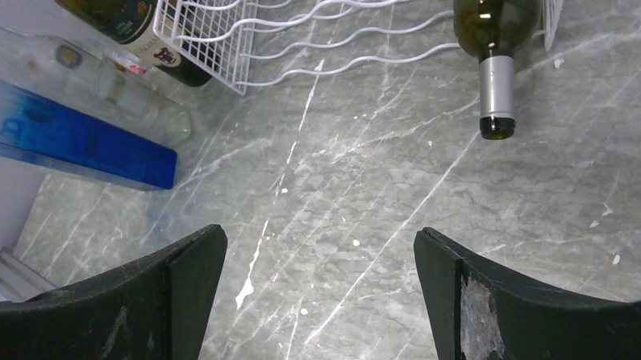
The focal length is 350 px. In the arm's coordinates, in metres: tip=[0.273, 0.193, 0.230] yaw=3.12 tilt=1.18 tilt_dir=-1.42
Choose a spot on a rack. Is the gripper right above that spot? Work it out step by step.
Rack: pixel (206, 27)
Going straight down, the gripper lands at: (415, 266)
Offset right in the image ≈ -0.224 m
Offset up in the image ≈ 0.293 m
Image right, in the arm's axes = (cos(yaw), sin(yaw)) = (cos(3.12), sin(3.12)) = (-1.000, 0.022)
Image up, in the arm's axes = (-sin(yaw), cos(yaw)) = (-0.022, -1.000)
Move = offset right * image right + offset up * image up = -0.224 * (-1.000, 0.022) + 0.293 * (-0.022, -1.000) = (0.218, -0.298) m
Target = tip + move = (0.273, 0.193) + (0.218, -0.298) = (0.491, -0.105) m
Length of the move = sqrt(0.218^2 + (-0.298)^2) = 0.369 m
Lined up (within 0.02 m)? 0.369 >= 0.02, so no
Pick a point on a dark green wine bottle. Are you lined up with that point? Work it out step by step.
Dark green wine bottle: pixel (496, 23)
Going straight down, the gripper lands at: (415, 266)
Offset right in the image ≈ 0.097 m
Offset up in the image ≈ 0.202 m
Image right, in the arm's axes = (cos(yaw), sin(yaw)) = (cos(3.12), sin(3.12)) = (-1.000, 0.022)
Image up, in the arm's axes = (-sin(yaw), cos(yaw)) = (-0.022, -1.000)
Move = offset right * image right + offset up * image up = 0.097 * (-1.000, 0.022) + 0.202 * (-0.022, -1.000) = (-0.101, -0.200) m
Target = tip + move = (0.273, 0.193) + (-0.101, -0.200) = (0.172, -0.007) m
Length of the move = sqrt((-0.101)^2 + (-0.200)^2) = 0.224 m
Lined up (within 0.02 m)? 0.224 >= 0.02, so no
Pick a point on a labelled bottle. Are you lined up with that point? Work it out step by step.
Labelled bottle: pixel (78, 80)
Going straight down, the gripper lands at: (415, 266)
Offset right in the image ≈ -0.370 m
Offset up in the image ≈ 0.225 m
Image right, in the arm's axes = (cos(yaw), sin(yaw)) = (cos(3.12), sin(3.12)) = (-1.000, 0.022)
Image up, in the arm's axes = (-sin(yaw), cos(yaw)) = (-0.022, -1.000)
Move = offset right * image right + offset up * image up = -0.370 * (-1.000, 0.022) + 0.225 * (-0.022, -1.000) = (0.365, -0.233) m
Target = tip + move = (0.273, 0.193) + (0.365, -0.233) = (0.638, -0.040) m
Length of the move = sqrt(0.365^2 + (-0.233)^2) = 0.433 m
Lined up (within 0.02 m)? 0.433 >= 0.02, so no
